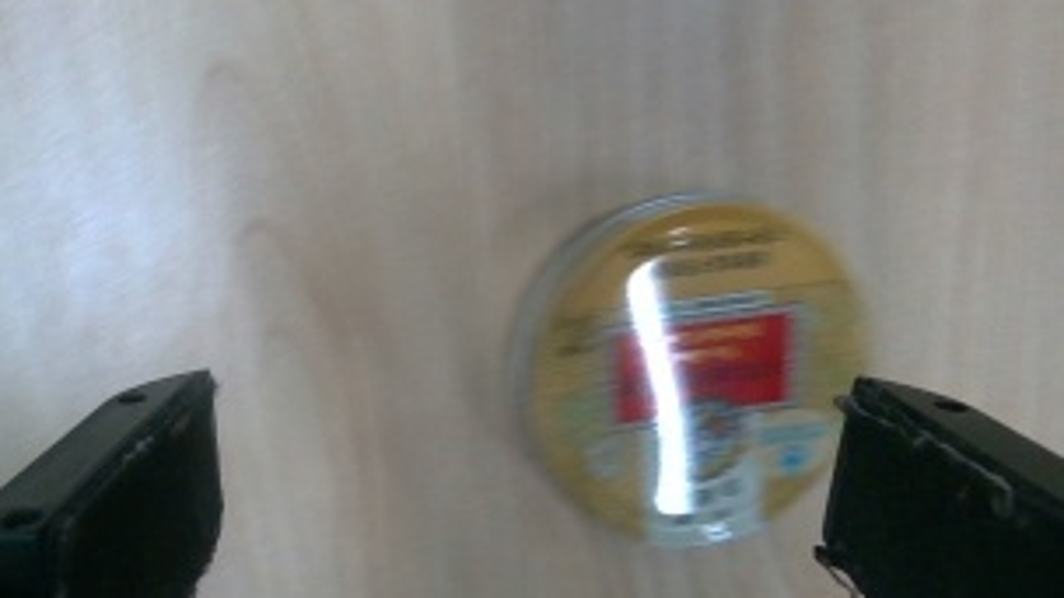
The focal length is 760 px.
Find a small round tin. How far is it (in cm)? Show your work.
Location: (687, 358)
Endpoints: (627, 530), (737, 202)
Span in pixels = √((737 - 627)² + (530 - 202)²) = 346 px
Real span ≈ 6.7 cm
Distance from the camera = focal length × real span / span in pixels = 760 × 6.7 / 346 = 14.7 cm
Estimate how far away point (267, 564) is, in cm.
16.9
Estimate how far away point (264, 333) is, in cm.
15.5
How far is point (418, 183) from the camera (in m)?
0.151
